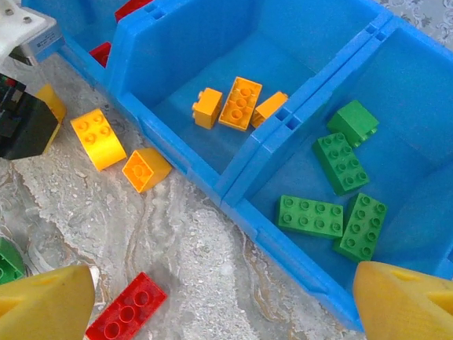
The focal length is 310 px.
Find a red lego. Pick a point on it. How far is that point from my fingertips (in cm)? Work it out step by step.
Where the fingertips would meet: at (225, 279), depth ≈ 9.3 cm
Red lego: at (140, 299), depth ≈ 26.1 cm
Ahead = object depth - fingertip depth = 26.1 - 9.3 = 16.8 cm
Right of the fingertips ≈ -7.0 cm
Down from the fingertips ≈ 8.2 cm
Straight-line distance = √(ahead² + right² + down²) = √(16.8² + (-7.0)² + 8.2²) = 20.0 cm
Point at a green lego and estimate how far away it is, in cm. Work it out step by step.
Position in the image: (347, 176)
Edges: (326, 137), (354, 190)
Size in pixels = √((354 - 326)² + (190 - 137)²) = 60 px
Physical size ≈ 6.3 cm
Distance from the camera = focal length × physical size / size in pixels = 310 × 6.3 / 60 = 32.5 cm
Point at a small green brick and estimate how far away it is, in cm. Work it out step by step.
Position in the image: (354, 121)
Edges: (338, 110), (366, 138)
Size in pixels = √((366 - 338)² + (138 - 110)²) = 40 px
Physical size ≈ 4.3 cm
Distance from the camera = focal length × physical size / size in pixels = 310 × 4.3 / 40 = 33.3 cm
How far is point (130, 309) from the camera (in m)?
0.257
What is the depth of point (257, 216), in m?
0.262
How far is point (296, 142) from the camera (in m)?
0.292
